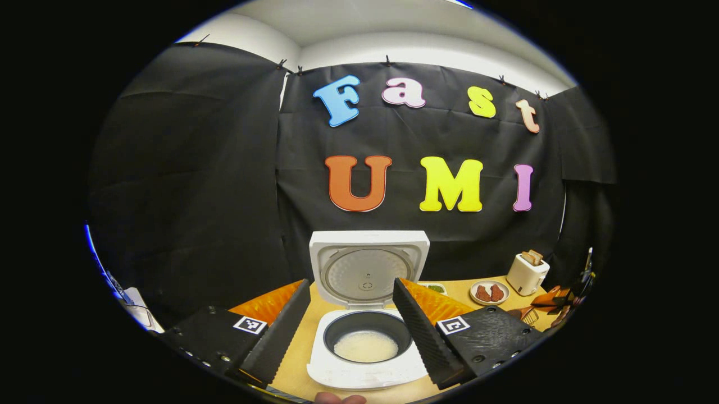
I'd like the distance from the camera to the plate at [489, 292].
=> 50.4 cm
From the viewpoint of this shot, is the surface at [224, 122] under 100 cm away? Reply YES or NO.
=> YES
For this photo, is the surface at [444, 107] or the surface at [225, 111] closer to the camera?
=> The surface at [225, 111]
